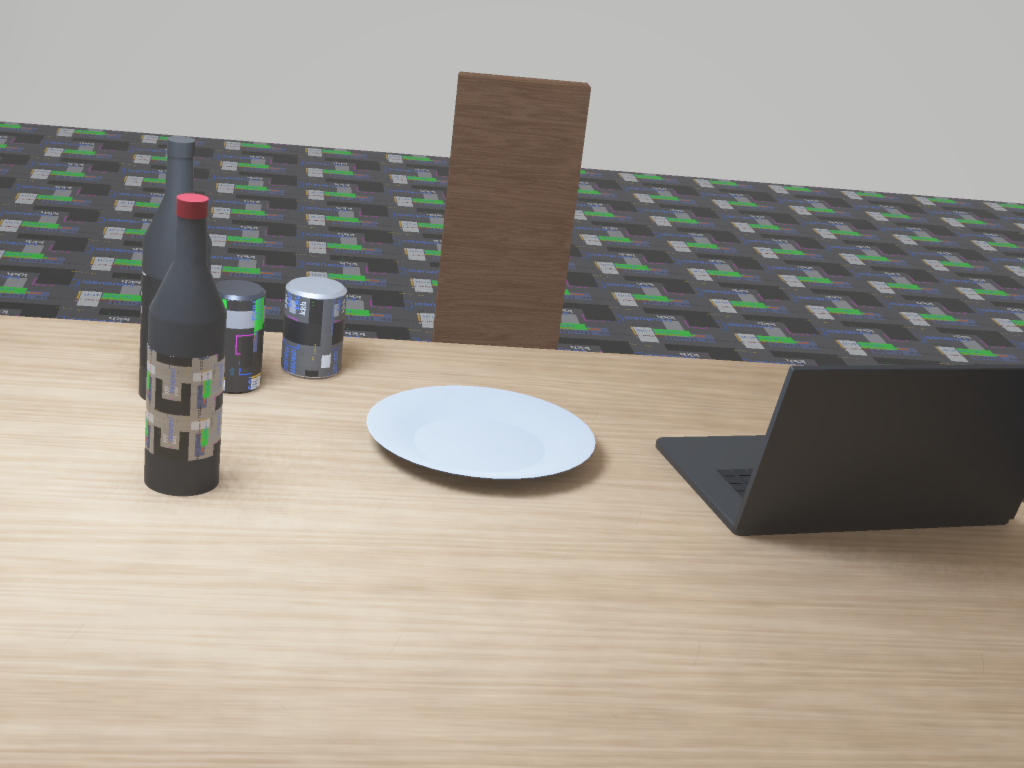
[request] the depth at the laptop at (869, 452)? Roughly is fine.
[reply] 163 cm
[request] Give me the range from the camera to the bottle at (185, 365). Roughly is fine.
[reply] 155 cm
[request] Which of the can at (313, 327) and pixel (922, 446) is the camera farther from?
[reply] the can at (313, 327)
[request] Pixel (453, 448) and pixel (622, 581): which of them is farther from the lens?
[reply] pixel (453, 448)
